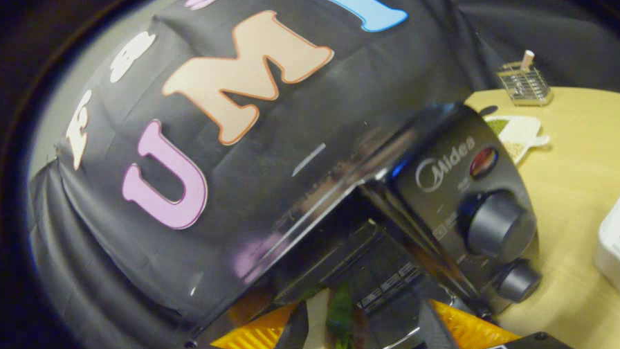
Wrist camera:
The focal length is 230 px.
The camera depth at the point at (380, 348) is 143 millimeters.
Measured from the camera, the farther of the point at (329, 77) and the point at (511, 149) is the point at (329, 77).
In this photo, of the point at (535, 179) and the point at (178, 271), the more distant one is the point at (178, 271).
